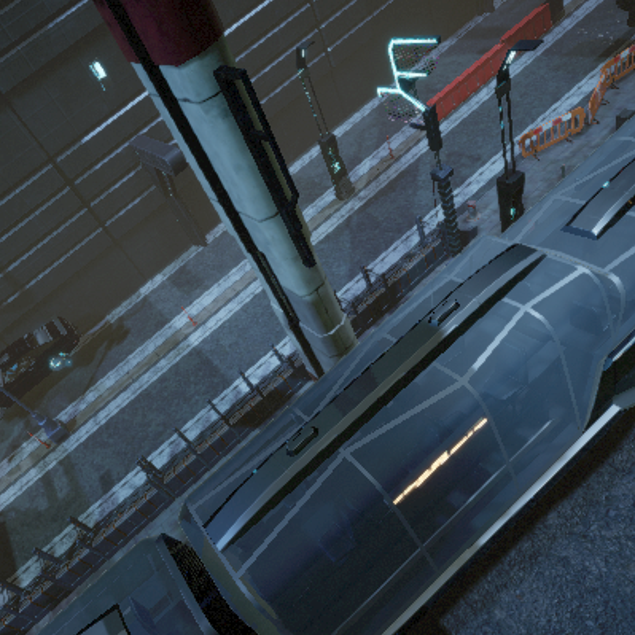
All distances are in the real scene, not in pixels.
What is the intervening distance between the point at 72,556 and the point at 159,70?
1134cm

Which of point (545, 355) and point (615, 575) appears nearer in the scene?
point (545, 355)

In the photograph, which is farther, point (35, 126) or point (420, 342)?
point (35, 126)

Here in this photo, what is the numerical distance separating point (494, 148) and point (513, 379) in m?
13.4

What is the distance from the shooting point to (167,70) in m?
7.36

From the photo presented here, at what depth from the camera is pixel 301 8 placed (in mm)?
21927

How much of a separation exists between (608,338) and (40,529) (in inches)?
610

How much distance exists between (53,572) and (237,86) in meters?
12.0

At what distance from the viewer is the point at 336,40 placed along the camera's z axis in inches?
927

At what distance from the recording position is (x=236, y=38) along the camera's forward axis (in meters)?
20.6

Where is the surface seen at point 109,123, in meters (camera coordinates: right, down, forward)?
(-7.65, -6.92, 18.76)

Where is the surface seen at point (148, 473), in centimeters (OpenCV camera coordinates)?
(-476, 440, 1344)

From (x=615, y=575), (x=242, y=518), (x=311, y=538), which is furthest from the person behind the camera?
(x=615, y=575)

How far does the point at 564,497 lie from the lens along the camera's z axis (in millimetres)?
11356

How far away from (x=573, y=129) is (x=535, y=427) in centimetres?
1220

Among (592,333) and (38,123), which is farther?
(38,123)

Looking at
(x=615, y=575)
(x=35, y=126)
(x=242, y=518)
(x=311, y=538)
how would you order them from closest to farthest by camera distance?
(x=242, y=518) → (x=311, y=538) → (x=615, y=575) → (x=35, y=126)

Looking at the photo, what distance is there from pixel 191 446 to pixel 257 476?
7.92m

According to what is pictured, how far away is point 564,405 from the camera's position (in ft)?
32.9

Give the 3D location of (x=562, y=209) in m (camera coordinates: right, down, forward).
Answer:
(4.75, -2.03, 10.96)

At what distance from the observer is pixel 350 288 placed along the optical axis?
16.9 meters

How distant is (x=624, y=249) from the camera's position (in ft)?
35.0

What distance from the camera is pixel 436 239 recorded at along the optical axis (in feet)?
52.8
